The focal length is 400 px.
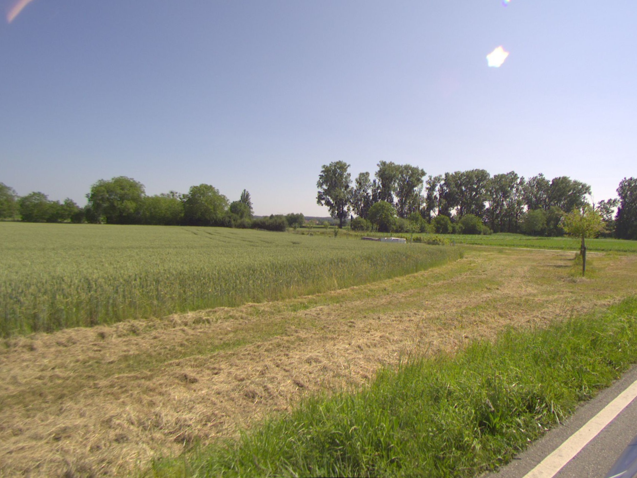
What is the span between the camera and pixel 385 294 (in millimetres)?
12420

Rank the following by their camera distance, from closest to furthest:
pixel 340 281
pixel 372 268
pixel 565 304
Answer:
pixel 565 304
pixel 340 281
pixel 372 268

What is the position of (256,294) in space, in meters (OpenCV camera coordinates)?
(-1.64, 1.43, 10.71)

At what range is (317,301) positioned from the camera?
422 inches

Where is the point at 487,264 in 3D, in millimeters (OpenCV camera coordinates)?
(10348, 1482, 23674)

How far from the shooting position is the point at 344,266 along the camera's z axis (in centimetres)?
1443

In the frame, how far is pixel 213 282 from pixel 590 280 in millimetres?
17102

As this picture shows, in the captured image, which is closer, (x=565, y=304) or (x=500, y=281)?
(x=565, y=304)

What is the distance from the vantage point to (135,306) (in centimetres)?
859

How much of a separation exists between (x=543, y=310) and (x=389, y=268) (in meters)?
7.33

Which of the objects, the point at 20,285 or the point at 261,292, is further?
the point at 261,292

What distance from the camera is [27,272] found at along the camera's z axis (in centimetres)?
927

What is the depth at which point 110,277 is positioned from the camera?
9.29 meters

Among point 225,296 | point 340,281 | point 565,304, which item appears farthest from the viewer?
point 340,281

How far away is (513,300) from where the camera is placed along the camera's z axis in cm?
1096

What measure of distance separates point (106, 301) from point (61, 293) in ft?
2.52

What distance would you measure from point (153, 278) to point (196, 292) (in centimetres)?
108

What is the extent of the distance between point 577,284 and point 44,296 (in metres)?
18.3

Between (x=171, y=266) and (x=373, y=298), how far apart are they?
18.9 ft

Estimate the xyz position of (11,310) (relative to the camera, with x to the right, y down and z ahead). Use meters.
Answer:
(-5.33, 1.19, 7.17)

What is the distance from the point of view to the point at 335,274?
43.8 ft

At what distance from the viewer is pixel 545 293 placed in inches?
518
